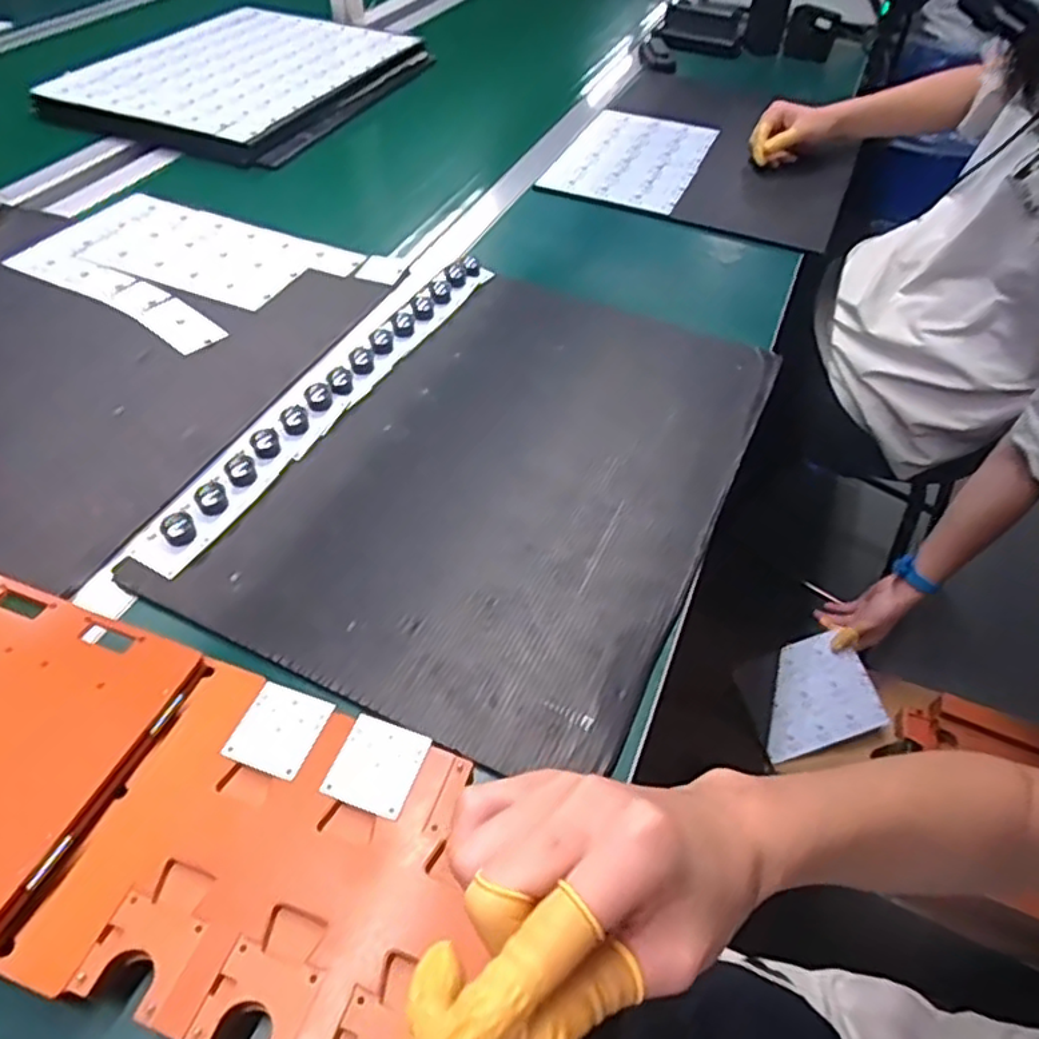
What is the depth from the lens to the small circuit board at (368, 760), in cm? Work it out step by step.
Opposite edges: (396, 725), (357, 809)
Real size across the line of sight ≈ 5.0 cm
Apparent size = √((396 − 357)² + (809 − 725)²) = 93 px
Focal length ≈ 750 px
Depth = focal length × real size / apparent size = 750 × 5.0 / 93 = 40.3 cm
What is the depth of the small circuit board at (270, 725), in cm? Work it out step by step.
Opposite edges: (299, 691), (254, 769)
Real size across the line of sight ≈ 5.1 cm
Apparent size = √((299 − 254)² + (769 − 691)²) = 90 px
Depth = focal length × real size / apparent size = 750 × 5.1 / 90 = 42.5 cm
